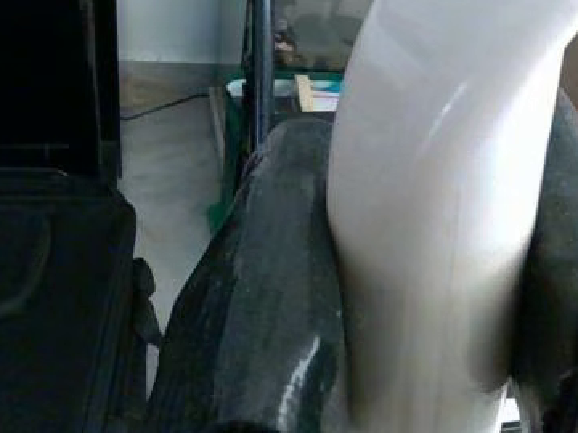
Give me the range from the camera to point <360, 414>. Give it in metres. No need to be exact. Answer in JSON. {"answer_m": 0.08}
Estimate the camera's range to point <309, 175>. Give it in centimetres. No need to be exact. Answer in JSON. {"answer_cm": 7}
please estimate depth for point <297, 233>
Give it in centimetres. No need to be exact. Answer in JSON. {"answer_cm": 6}
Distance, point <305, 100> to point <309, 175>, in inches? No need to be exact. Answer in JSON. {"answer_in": 35}
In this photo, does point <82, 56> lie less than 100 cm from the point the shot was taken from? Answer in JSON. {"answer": true}
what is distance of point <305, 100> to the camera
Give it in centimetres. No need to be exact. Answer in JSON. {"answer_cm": 94}
